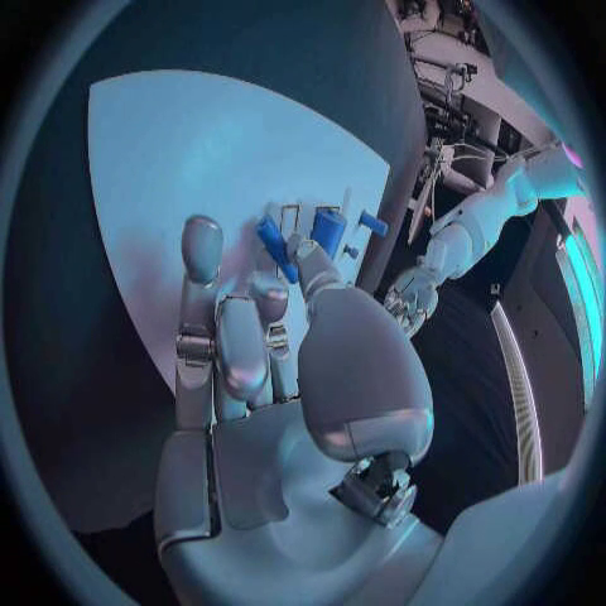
Comparing how far the spot at pixel (442, 368) and the spot at pixel (208, 145) are from the camera, the nearer is the spot at pixel (208, 145).
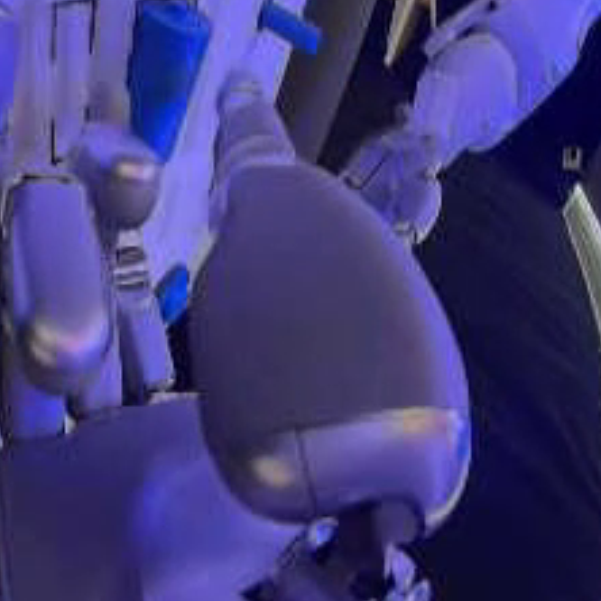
Comparing how far the spot at pixel (507, 204) and the spot at pixel (469, 337) are from the camera, the nearer is the spot at pixel (469, 337).
